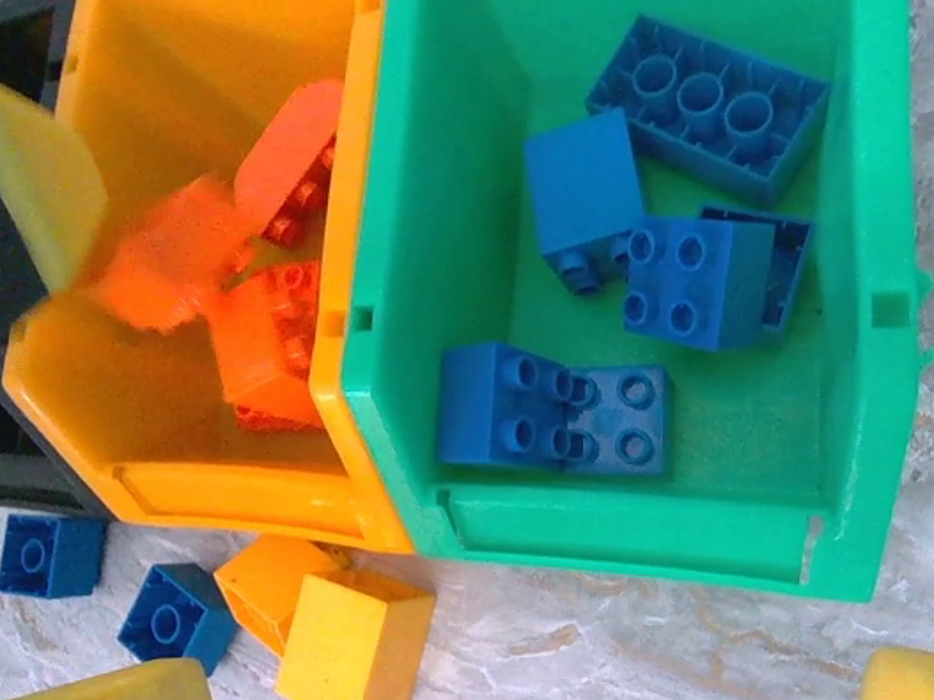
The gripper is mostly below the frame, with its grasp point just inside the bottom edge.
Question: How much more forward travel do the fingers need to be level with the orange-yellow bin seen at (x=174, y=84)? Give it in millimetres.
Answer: ~207 millimetres.

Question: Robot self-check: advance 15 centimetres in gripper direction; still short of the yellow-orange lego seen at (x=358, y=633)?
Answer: No.

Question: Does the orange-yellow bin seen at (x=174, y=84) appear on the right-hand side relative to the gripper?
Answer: No.

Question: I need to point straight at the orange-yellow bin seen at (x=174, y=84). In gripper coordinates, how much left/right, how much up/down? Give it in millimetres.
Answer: 128 millimetres left and 78 millimetres up.

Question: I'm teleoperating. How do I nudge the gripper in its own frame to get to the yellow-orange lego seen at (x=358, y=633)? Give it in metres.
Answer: 0.052 metres left, 0.073 metres down and 0.091 metres forward.

